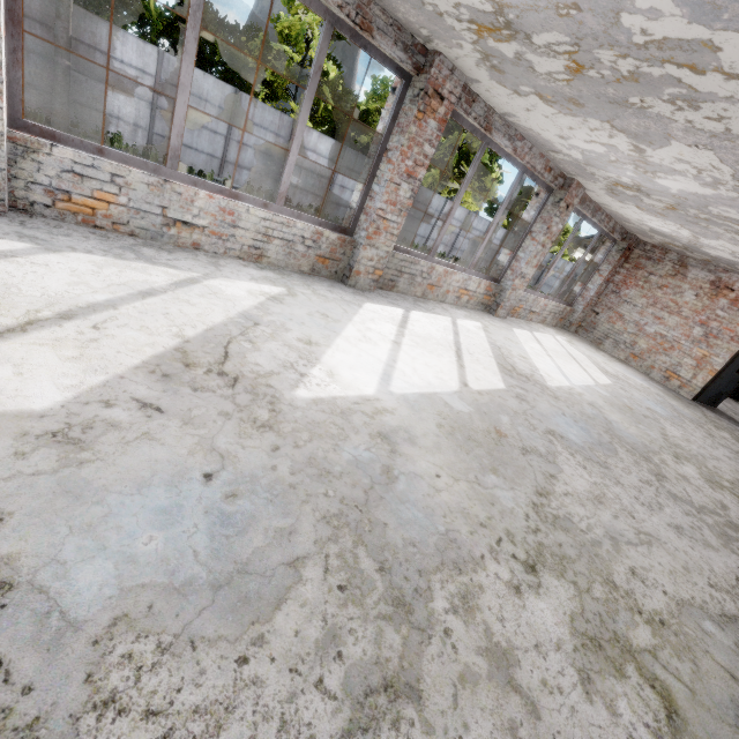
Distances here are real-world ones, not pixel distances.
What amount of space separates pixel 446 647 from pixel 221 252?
4.72m

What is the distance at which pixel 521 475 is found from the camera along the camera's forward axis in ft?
10.2

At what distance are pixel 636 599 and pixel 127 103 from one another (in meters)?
19.9

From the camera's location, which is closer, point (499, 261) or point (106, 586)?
point (106, 586)

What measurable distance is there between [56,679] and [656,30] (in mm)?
4696

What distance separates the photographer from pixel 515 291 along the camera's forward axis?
882 centimetres

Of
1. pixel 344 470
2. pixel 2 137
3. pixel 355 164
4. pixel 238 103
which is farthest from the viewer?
pixel 355 164

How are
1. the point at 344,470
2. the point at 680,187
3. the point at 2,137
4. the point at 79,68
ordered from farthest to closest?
1. the point at 79,68
2. the point at 680,187
3. the point at 2,137
4. the point at 344,470

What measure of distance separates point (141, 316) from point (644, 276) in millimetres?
12937

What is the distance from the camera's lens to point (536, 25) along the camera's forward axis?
321 cm

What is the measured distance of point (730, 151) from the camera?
377 centimetres

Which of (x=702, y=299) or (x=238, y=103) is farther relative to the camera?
(x=238, y=103)

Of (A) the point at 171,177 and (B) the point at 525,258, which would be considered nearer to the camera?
(A) the point at 171,177

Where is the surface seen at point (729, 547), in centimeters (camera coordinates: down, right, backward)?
(169, 341, -350)

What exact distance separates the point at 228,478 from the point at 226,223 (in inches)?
147

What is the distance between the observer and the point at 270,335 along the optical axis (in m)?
3.45

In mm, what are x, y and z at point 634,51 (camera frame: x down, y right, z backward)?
(-2536, 2112, -2945)

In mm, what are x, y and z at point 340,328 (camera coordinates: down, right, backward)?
(-476, -342, -4289)

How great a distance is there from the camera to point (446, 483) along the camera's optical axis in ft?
8.55

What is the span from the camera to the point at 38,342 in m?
2.19

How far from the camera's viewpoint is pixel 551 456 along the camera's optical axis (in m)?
3.64

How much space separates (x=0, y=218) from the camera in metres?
3.28

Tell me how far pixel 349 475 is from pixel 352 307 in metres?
3.22
